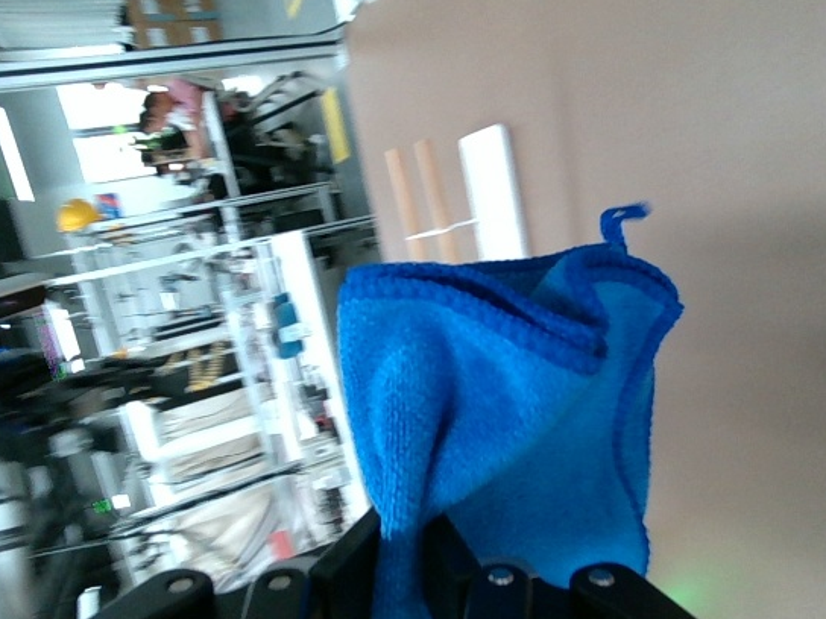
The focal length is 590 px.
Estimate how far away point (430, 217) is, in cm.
90.8
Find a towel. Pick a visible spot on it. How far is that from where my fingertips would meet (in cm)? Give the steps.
Where the fingertips would meet: at (407, 531), depth ~ 16.4 cm
Towel: at (500, 377), depth ~ 13.6 cm
Forward = object depth - fingertip depth = 13.6 - 16.4 = -2.8 cm
Right of the fingertips ~ 2.3 cm
Down from the fingertips ~ -4.6 cm
Total distance = sqrt(forward**2 + right**2 + down**2) = sqrt((-2.8)**2 + 2.3**2 + (-4.6)**2) = 5.9 cm
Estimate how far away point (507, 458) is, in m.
0.136
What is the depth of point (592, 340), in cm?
13.2
